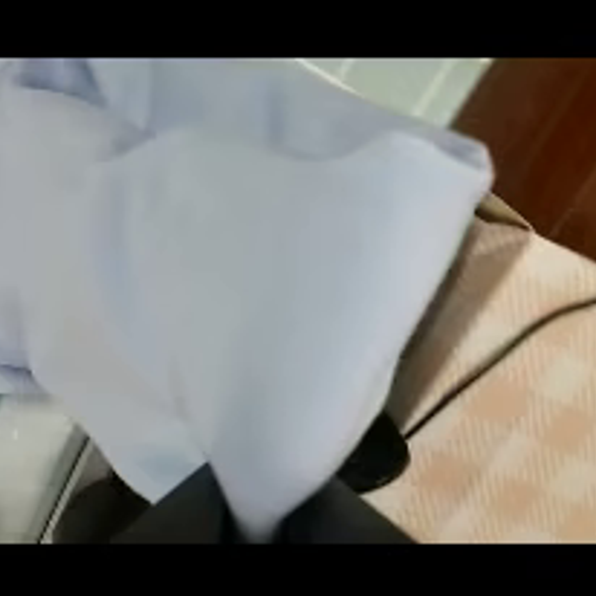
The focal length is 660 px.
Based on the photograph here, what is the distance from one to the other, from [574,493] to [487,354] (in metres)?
0.15

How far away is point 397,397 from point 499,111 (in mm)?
1146

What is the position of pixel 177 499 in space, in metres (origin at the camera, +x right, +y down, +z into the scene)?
(-0.027, 0.046, 0.148)

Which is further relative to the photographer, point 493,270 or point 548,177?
point 548,177

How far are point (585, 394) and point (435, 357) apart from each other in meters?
0.12

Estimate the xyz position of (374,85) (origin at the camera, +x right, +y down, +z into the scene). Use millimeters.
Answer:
(45, -126, 406)

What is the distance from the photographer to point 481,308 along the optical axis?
1.506 ft

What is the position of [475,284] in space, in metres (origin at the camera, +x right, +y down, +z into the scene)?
(0.120, -0.008, 0.459)

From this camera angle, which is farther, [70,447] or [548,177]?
[548,177]

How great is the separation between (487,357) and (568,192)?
1.21 metres

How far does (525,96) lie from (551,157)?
14.7 cm

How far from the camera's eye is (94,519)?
0.41 meters

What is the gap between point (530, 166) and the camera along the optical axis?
1513 mm

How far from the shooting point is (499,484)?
0.51m

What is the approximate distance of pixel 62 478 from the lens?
0.42 m

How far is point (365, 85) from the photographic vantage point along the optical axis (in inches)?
15.94

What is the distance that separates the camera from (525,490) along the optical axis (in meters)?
0.51

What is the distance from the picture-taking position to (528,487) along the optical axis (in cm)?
51.4

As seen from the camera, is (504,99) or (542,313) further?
(504,99)

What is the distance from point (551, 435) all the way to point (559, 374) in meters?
0.05

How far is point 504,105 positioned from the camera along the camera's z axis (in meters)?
1.46
